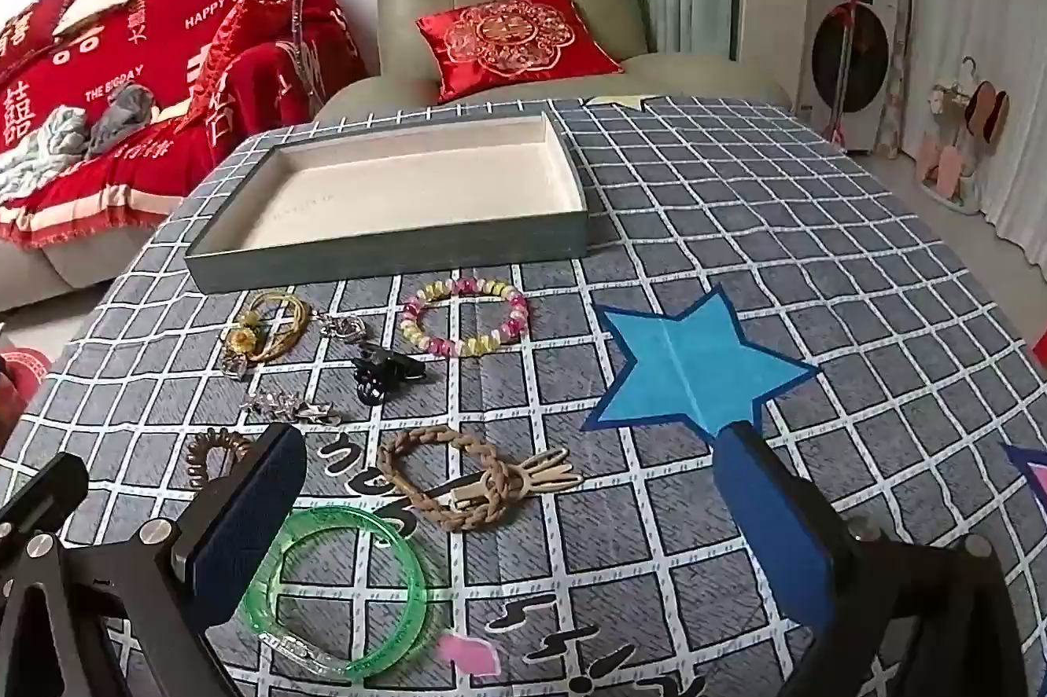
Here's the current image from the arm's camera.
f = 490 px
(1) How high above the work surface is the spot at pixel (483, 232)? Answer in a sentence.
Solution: The spot at pixel (483, 232) is 2.9cm above the work surface.
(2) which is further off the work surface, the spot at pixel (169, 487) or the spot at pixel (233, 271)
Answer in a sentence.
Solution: Of the spot at pixel (169, 487) and the spot at pixel (233, 271), the spot at pixel (233, 271) is higher.
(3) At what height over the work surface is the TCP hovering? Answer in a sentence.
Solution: To bring its tips level with the work surface, the hand must descend 7.6cm.
